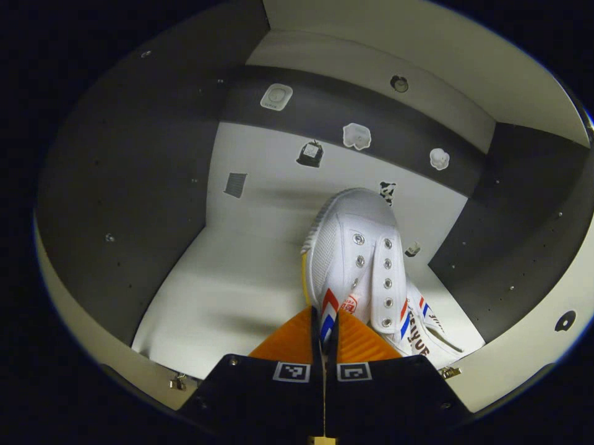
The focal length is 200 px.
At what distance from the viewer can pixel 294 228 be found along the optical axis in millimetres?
327

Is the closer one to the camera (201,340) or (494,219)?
(201,340)

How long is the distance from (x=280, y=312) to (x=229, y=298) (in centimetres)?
6.4

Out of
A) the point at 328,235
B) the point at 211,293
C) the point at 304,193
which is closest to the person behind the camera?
the point at 328,235

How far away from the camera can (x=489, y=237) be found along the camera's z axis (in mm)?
218

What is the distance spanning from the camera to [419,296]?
0.197m

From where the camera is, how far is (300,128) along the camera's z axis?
0.249 m

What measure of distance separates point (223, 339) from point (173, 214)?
171 millimetres

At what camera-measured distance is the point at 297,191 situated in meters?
0.294

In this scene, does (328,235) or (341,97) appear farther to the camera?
(341,97)

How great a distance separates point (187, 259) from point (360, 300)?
23.0 centimetres

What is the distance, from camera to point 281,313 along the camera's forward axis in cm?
21.2

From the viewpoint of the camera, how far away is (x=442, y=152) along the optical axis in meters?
0.246

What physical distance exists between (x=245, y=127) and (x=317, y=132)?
0.340 ft

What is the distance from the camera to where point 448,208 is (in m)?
0.295

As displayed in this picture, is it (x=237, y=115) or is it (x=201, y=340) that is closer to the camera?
(x=201, y=340)

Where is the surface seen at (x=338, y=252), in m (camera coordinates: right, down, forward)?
(0.030, 0.026, 0.144)

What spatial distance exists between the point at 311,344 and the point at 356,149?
10.64 inches

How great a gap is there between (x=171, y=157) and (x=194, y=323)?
0.200 metres

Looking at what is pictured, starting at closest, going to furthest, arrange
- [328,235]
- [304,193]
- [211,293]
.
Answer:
1. [328,235]
2. [211,293]
3. [304,193]

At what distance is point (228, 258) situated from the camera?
0.896 feet

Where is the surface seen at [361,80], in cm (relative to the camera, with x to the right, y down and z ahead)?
(8.3, -23.6, 20.4)

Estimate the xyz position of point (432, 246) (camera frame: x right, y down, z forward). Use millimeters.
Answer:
(281, 57, 342)
